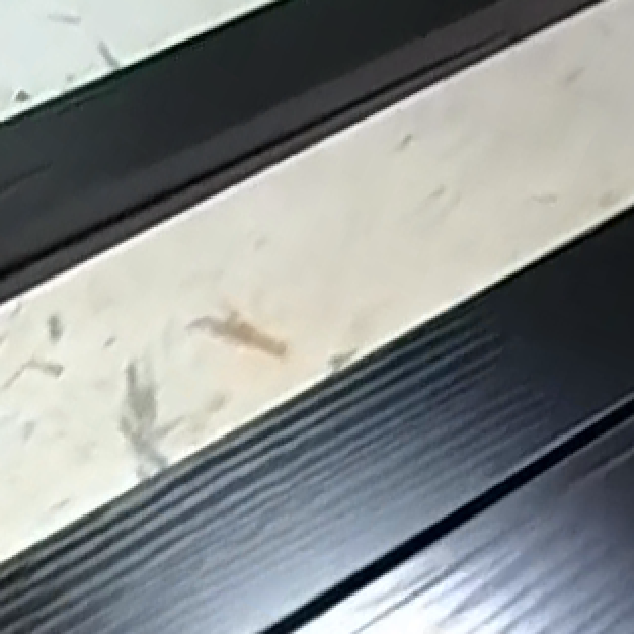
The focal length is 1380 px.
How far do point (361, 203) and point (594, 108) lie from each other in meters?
0.118

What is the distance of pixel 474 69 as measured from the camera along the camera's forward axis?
0.629m

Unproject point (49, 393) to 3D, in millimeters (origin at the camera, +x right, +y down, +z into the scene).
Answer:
(-103, 30, 526)

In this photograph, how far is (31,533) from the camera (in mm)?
485

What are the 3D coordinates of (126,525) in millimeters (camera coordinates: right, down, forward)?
(-54, 59, 389)

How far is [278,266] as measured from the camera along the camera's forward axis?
56.8 centimetres

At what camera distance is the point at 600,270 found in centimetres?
47.3

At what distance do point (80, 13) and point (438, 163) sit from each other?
0.190 m

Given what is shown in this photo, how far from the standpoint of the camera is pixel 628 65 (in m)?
0.644

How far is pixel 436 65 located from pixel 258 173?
102 mm

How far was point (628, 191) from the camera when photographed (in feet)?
2.049

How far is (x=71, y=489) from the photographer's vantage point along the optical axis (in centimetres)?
49.9

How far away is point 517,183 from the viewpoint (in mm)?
610

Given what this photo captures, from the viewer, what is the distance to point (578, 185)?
2.011 feet

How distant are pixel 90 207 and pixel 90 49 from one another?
0.107m

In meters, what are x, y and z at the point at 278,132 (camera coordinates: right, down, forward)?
(-0.017, -0.083, 0.621)

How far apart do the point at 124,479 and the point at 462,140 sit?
0.219 meters

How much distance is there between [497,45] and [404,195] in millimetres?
93
